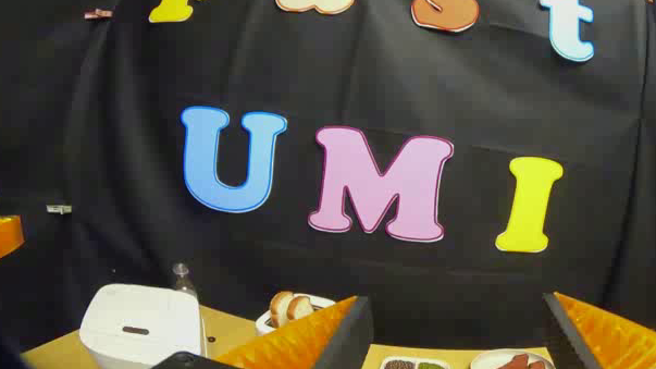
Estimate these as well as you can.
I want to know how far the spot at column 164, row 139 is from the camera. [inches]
~37.5 in

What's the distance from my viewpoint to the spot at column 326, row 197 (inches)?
~36.0 in

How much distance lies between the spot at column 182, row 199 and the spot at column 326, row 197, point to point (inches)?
~17.5 in

